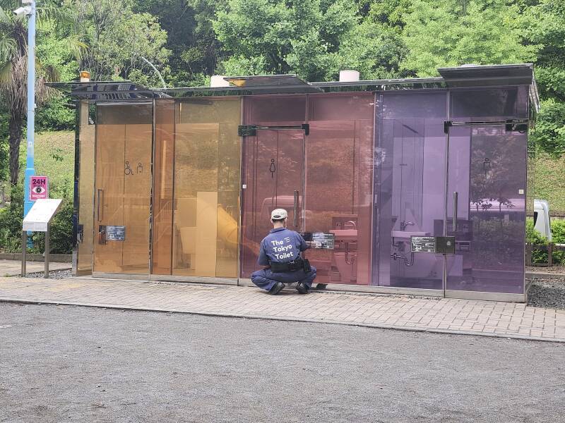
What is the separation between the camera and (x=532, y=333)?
9.20m

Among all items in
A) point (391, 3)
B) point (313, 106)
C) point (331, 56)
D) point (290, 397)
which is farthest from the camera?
point (391, 3)

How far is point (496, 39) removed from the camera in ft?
113

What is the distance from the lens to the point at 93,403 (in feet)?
19.0

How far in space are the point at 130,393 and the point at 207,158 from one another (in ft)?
28.6

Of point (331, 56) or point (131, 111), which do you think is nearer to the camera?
point (131, 111)

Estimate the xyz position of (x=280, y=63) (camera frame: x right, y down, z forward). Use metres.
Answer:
(-0.11, -6.88, 36.97)

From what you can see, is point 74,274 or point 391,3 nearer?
point 74,274

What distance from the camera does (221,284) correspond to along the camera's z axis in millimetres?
14367

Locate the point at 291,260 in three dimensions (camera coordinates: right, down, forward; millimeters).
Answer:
(140, 778, 12656)

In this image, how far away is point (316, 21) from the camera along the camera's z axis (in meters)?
36.3

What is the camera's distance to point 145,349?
798cm

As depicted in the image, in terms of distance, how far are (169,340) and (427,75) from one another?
30519 mm

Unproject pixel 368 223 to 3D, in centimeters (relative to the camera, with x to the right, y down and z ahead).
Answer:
(143, 19, 1330)

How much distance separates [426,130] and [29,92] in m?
11.9

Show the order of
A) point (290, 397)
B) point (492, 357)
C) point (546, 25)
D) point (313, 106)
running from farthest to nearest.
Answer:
1. point (546, 25)
2. point (313, 106)
3. point (492, 357)
4. point (290, 397)

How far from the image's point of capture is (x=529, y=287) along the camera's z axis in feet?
44.2

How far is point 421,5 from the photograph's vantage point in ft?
129

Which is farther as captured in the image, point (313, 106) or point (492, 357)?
point (313, 106)

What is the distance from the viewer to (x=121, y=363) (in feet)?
23.7

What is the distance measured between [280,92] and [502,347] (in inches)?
276

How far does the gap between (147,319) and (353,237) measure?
4446 millimetres

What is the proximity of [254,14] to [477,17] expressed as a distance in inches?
390
